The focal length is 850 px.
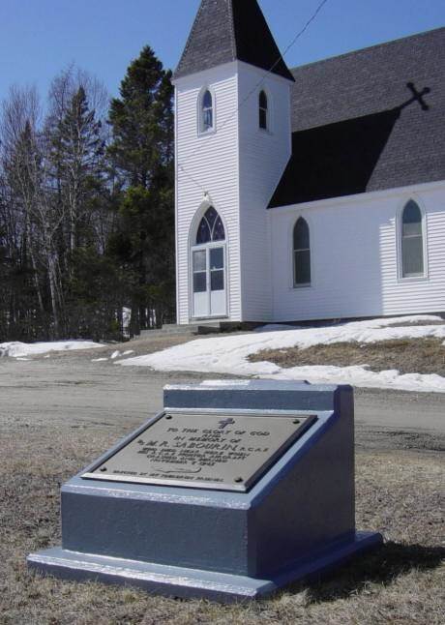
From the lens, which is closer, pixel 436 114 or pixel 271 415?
pixel 271 415

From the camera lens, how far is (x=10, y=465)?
7.85 metres

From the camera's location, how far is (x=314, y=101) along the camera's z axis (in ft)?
103

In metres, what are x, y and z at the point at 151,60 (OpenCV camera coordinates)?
(-3.34, -11.83, 39.84)

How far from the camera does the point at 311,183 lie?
2720 cm

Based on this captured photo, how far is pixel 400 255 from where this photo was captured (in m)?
25.0

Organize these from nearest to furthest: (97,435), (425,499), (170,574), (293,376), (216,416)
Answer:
(170,574), (216,416), (425,499), (97,435), (293,376)

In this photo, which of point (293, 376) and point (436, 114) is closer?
point (293, 376)

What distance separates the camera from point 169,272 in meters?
39.1

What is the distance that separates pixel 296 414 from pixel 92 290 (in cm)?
3382

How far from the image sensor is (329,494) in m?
5.35

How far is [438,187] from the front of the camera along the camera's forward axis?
2419 centimetres

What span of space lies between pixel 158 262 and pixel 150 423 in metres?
33.6

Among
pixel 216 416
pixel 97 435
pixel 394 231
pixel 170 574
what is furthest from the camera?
pixel 394 231

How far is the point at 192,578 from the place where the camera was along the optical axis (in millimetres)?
4727

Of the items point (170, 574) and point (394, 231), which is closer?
point (170, 574)

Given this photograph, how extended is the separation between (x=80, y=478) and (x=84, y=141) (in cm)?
4206

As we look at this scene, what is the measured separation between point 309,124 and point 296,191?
4382mm

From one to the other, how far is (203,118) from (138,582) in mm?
24777

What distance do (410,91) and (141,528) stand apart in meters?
25.4

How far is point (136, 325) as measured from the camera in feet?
120

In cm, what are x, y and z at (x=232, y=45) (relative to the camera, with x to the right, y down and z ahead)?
(33, -856, 2725)

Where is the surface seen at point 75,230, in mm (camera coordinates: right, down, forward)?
(-7684, -4286, 44500)
